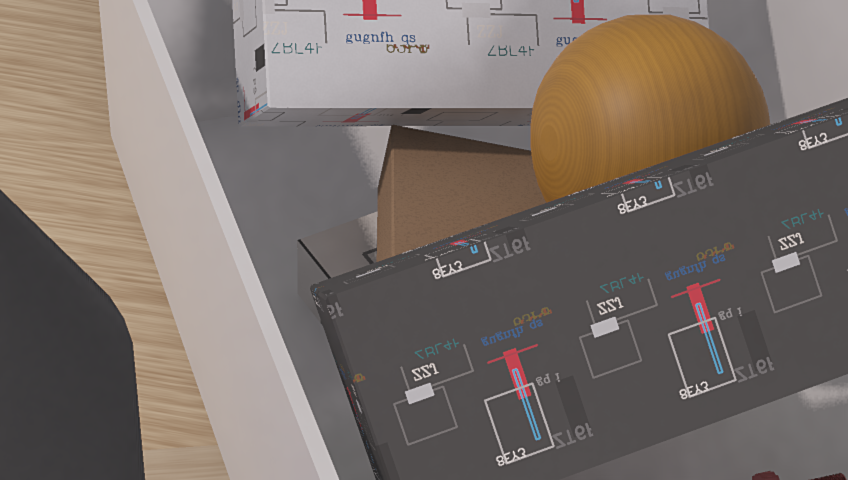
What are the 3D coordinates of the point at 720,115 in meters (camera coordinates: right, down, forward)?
(0.094, -0.040, 0.615)

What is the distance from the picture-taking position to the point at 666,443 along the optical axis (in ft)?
2.257

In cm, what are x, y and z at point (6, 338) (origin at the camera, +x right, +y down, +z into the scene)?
(-7.6, 1.8, 35.3)

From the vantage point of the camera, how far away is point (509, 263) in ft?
1.740

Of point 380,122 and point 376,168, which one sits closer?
point 380,122

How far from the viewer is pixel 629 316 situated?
0.535 m

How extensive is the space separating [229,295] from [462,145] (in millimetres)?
155

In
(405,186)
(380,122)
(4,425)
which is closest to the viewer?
(4,425)

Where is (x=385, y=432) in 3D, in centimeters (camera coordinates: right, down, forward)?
(-1.0, 5.2, 52.7)

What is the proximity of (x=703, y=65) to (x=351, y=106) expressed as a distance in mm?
133

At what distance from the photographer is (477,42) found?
0.704 m

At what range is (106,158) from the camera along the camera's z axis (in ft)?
2.627

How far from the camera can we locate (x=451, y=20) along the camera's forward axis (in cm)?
70.2

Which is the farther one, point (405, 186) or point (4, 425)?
point (405, 186)

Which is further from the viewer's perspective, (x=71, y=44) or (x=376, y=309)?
(x=71, y=44)

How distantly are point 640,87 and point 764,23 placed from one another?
7.35 inches

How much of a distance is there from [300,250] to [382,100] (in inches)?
2.73

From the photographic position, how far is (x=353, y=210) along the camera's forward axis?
0.776 meters

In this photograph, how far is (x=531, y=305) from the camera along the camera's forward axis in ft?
1.744

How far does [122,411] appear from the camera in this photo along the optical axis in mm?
377

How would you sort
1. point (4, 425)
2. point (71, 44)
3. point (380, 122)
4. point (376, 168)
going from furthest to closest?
point (71, 44) → point (376, 168) → point (380, 122) → point (4, 425)

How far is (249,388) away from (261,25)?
147 millimetres

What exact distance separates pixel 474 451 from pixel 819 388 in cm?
22.3
